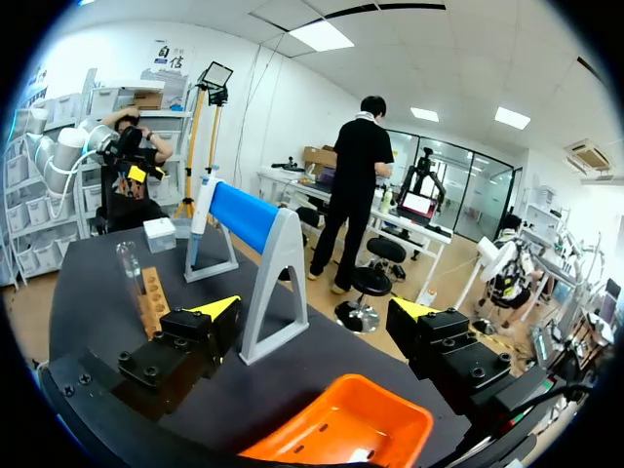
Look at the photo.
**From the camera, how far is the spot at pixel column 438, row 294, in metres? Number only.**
1.93

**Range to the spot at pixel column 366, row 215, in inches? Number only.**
64

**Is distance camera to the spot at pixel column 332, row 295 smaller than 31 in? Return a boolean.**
False

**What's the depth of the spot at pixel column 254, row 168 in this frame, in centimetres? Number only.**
283

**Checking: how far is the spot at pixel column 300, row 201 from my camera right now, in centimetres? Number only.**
332

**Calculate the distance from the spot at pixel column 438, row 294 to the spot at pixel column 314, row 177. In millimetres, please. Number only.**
2069

